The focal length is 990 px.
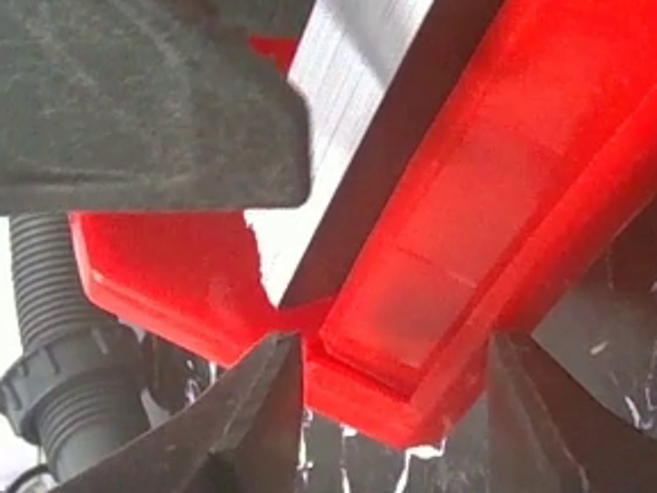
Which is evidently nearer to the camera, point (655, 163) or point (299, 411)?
point (655, 163)

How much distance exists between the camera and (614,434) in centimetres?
9.6

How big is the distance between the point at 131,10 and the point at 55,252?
1.334 ft

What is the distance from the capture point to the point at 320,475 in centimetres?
29.5

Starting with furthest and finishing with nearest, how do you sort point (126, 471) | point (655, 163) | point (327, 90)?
1. point (327, 90)
2. point (655, 163)
3. point (126, 471)

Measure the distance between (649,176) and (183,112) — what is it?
0.058 meters

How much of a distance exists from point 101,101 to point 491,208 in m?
0.055

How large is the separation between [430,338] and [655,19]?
0.066m

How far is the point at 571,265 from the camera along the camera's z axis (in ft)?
0.439

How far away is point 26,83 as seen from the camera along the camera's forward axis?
10.0 cm

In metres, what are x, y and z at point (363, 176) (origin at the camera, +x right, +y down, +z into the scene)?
(0.005, -0.010, 0.138)

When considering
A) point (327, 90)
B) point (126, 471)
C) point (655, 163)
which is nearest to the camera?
point (126, 471)

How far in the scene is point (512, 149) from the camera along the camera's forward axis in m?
0.123

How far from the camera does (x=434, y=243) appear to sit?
0.139 meters

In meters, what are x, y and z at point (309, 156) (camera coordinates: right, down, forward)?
(-0.002, -0.009, 0.102)

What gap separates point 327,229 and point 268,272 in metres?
0.018

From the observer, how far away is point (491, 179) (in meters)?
0.127

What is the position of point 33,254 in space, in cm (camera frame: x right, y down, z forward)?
(-14.0, 0.4, 48.6)

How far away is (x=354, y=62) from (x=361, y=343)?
48 millimetres

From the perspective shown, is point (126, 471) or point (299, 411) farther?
point (299, 411)

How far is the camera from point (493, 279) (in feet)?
0.456

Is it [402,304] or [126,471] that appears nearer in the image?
[126,471]

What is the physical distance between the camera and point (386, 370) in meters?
0.160
